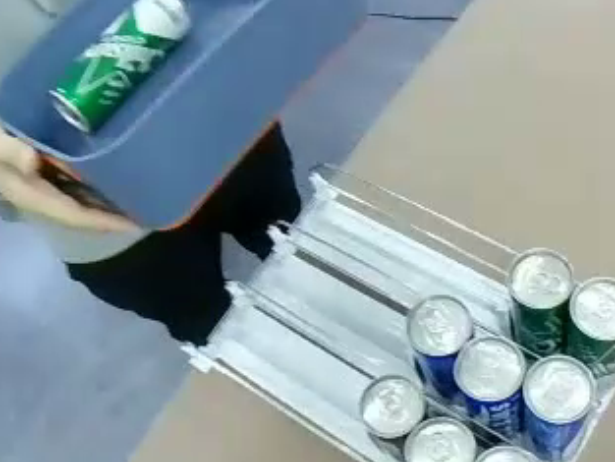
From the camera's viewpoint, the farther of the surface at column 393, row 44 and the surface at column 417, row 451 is the surface at column 393, row 44.
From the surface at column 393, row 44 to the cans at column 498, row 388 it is 182 centimeters.
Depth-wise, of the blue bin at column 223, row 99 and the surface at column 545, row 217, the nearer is the blue bin at column 223, row 99.
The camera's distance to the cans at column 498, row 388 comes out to 48 centimeters.
